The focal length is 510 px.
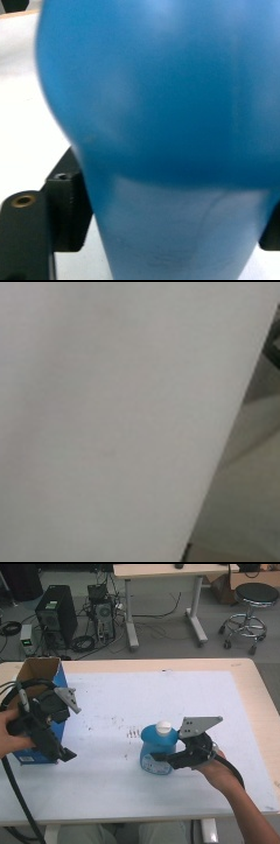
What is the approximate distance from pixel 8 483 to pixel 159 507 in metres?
0.09

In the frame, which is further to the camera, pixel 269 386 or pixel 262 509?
pixel 269 386

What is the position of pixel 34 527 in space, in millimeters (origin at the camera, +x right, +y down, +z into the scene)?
(-62, 62, 295)

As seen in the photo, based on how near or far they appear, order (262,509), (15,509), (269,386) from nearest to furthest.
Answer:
1. (15,509)
2. (262,509)
3. (269,386)

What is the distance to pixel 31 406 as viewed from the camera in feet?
0.94

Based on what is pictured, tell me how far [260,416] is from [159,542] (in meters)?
0.22

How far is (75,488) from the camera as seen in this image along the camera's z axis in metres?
0.30

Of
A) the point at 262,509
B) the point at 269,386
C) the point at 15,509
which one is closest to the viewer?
the point at 15,509

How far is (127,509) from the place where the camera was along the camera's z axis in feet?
1.00

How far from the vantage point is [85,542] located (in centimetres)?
30.1

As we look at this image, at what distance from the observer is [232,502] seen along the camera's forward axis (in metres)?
0.46

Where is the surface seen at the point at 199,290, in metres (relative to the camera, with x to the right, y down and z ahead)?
(0.033, -0.076, 0.298)

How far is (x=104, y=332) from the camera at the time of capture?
0.955 feet

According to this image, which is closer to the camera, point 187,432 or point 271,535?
point 187,432

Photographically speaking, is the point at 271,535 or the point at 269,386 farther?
the point at 269,386

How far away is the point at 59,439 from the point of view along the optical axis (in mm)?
293

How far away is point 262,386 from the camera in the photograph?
94.0 cm

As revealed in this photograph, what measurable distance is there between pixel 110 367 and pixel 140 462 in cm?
5.8

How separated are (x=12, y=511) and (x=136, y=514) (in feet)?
0.24

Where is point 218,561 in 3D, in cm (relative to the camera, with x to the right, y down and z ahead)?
(14.3, 26.7, 105.4)

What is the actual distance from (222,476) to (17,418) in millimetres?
227

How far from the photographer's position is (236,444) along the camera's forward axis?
1.547ft

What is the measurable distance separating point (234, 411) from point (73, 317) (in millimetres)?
107
